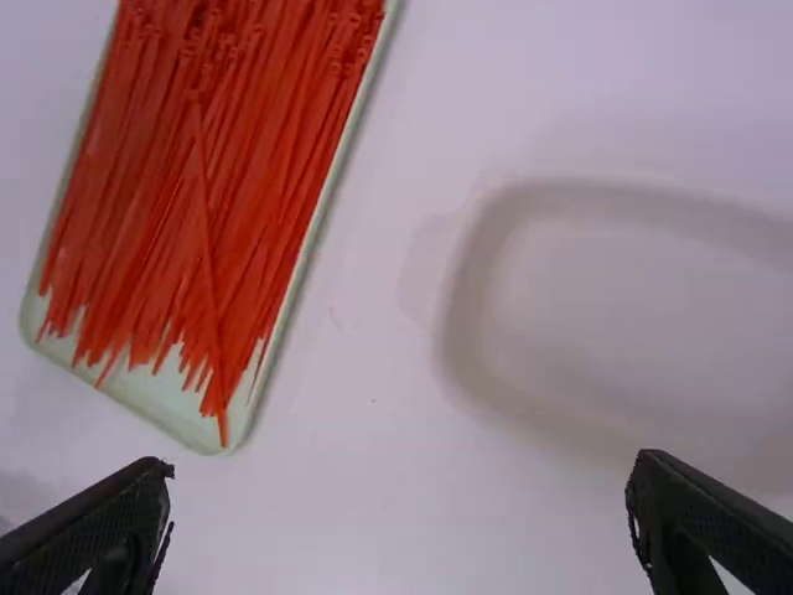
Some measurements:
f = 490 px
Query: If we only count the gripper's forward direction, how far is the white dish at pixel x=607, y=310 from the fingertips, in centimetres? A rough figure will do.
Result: Roughly 17 centimetres.
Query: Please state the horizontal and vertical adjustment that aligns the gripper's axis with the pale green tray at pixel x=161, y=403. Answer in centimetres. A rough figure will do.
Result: 19 centimetres left and 16 centimetres down.
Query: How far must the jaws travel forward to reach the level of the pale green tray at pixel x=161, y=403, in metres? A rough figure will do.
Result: Roughly 0.23 metres.
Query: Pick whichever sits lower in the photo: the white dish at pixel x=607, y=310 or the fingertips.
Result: The fingertips.
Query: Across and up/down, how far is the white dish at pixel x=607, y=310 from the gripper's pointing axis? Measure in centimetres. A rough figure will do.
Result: 11 centimetres right and 5 centimetres down.
